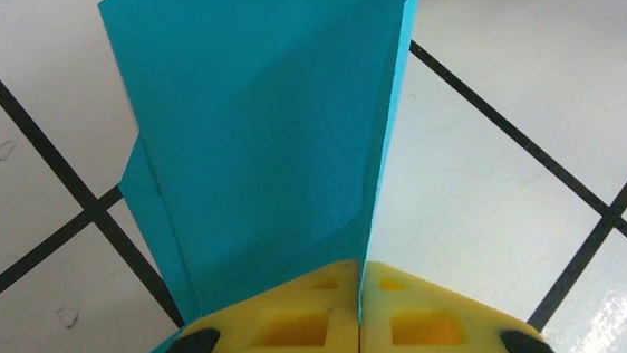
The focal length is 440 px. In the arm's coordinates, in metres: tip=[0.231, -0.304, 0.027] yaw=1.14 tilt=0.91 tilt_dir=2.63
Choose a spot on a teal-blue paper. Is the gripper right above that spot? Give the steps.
Teal-blue paper: at (264, 110)
Spot straight below the gripper: (349, 292)
Gap right in the picture: about -0.025 m
Gap up in the picture: about 0.047 m
Picture right, in the arm's axes = (cos(yaw), sin(yaw)) = (cos(1.14), sin(1.14)) = (0.418, 0.909)
Picture up, in the arm's axes = (-sin(yaw), cos(yaw)) = (-0.909, 0.418)
Move = gap right * picture right + gap up * picture up = -0.025 * (0.418, 0.909) + 0.047 * (-0.909, 0.418) = (-0.053, -0.003) m
Target = tip + move = (0.231, -0.304) + (-0.053, -0.003) = (0.178, -0.307) m
Distance to move = sqrt((-0.053)^2 + (-0.003)^2) = 0.053 m
Lined up (within 0.02 m)? 0.053 >= 0.02, so no
